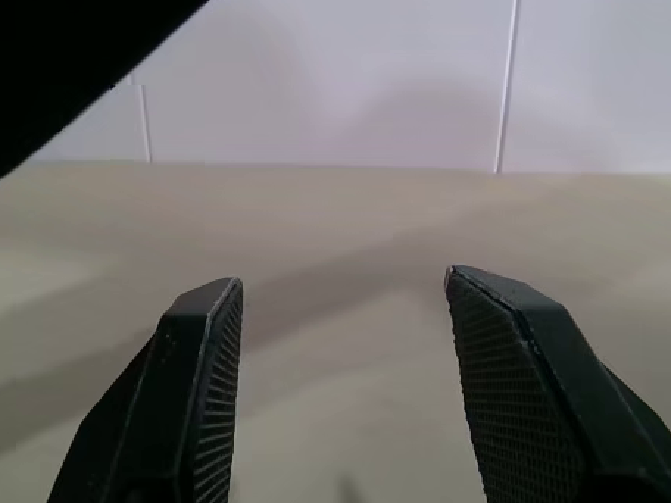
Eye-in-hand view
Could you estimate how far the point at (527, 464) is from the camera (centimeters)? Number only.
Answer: 7.2
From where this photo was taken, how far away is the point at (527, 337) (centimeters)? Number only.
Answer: 7.4
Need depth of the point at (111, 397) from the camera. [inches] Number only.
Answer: 2.6
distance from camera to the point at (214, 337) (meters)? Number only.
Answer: 0.075
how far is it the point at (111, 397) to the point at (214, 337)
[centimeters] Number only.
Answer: 1.5
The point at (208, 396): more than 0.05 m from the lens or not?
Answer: yes
